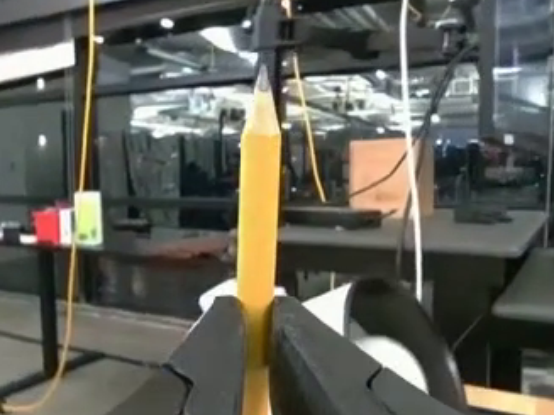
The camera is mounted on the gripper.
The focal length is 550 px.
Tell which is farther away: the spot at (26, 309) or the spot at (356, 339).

The spot at (26, 309) is farther.

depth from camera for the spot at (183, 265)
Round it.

Looks like 1.9 m.

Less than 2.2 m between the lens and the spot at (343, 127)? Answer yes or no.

No.

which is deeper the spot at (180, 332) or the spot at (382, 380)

I'd go with the spot at (180, 332).

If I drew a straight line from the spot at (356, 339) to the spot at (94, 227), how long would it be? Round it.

Roughly 2.0 m.

